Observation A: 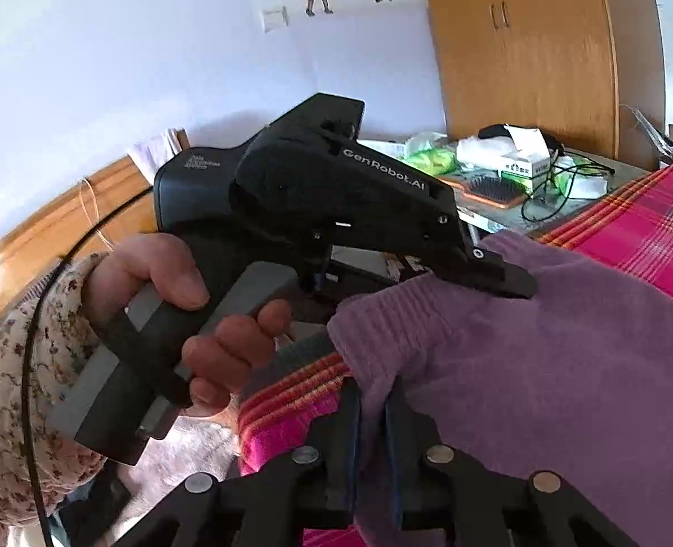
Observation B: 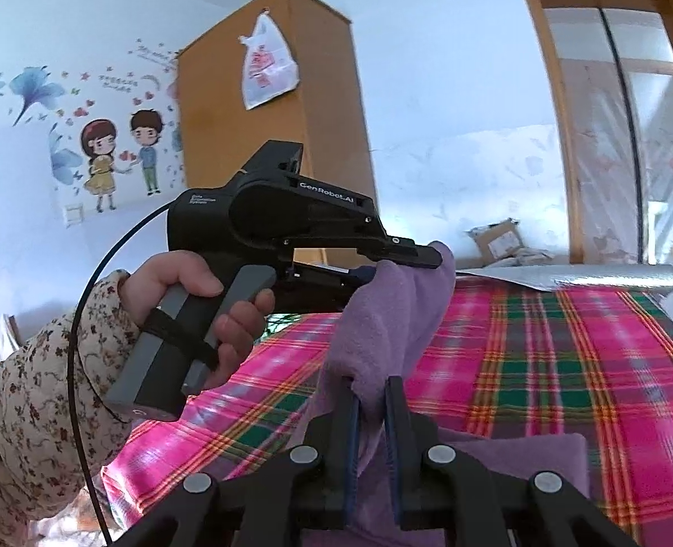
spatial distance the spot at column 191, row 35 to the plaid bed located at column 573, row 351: 2364 millimeters
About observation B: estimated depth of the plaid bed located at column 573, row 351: 396 millimeters
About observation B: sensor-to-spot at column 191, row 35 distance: 1630 millimeters
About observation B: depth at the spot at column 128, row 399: 140 millimeters
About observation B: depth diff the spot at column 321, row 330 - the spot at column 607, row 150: -633 millimeters
